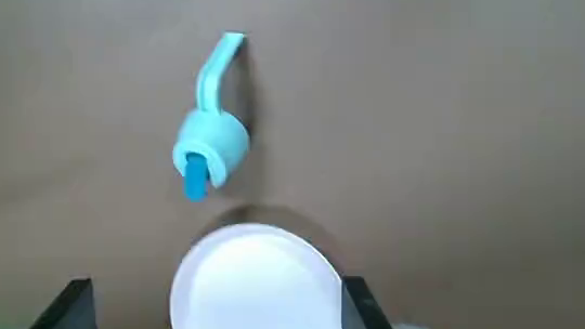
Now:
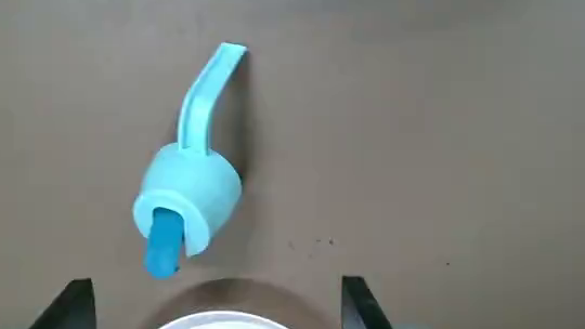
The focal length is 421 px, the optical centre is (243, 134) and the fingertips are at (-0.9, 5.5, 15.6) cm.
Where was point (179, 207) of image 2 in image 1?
[203, 151]
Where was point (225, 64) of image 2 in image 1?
[228, 47]
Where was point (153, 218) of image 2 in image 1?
[186, 160]
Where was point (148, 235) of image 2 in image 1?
[184, 172]
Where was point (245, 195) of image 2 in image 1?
[255, 143]
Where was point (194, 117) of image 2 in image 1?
[207, 87]
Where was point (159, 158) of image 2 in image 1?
[187, 118]
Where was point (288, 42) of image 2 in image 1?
[276, 27]
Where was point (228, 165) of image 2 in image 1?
[236, 120]
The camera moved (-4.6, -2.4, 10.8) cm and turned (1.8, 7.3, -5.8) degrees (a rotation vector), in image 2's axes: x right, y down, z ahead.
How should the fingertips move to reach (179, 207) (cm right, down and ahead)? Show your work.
Match in image 1: (203, 151)
Lens distortion: small
With the camera's turn undone = (203, 151) rotated by (-1.8, -7.3, 5.8) degrees = (146, 158)
Parallax in y = 158 - 207 = -49 px
Pixels from centre = 158 - 134 = 24 px
Depth = (focal length * move down - pixels from centre * move ahead) / parallax = (421 * (-2.4) - 24 * 10.8) / (-49) = (-1010.4 - 259.2) / (-49) = -1269.6 / (-49) = 25.9 cm
Right of the camera = (x - centre x) * depth / focal length = (179 - 243) * 25.9 / 421 = -3.9 cm
Down from the camera = (y - centre y) * depth / focal length = (207 - 134) * 25.9 / 421 = 4.5 cm
From the fingertips = (right, down, depth) - fingertips = (-3.9, 4.5, 25.9) - (-0.9, 5.5, 15.6) = (-3.0, -1.0, 10.3) cm
Between the fingers? no
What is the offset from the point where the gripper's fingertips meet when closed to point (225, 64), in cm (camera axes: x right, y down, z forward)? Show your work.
Match in image 1: (228, 47)
Lens distortion: small
With the camera's turn undone = (228, 47) rotated by (-1.8, -7.3, 5.8) degrees = (182, 56)
Parallax in x = 182 - 225 = -43 px
Pixels from centre = 182 - 243 = -61 px
Depth = (focal length * move right - pixels from centre * move ahead) / parallax = (421 * (-4.6) - (-61) * 10.8) / (-43) = (-1936.6 - (-658.8)) / (-43) = -1277.8 / (-43) = 29.7 cm
Right of the camera = (x - centre x) * depth / focal length = (225 - 243) * 29.7 / 421 = -1.3 cm
Down from the camera = (y - centre y) * depth / focal length = (64 - 134) * 29.7 / 421 = -4.9 cm
From the fingertips = (right, down, depth) - fingertips = (-1.3, -4.9, 29.7) - (-0.9, 5.5, 15.6) = (-0.4, -10.4, 14.1) cm
Between the fingers? no
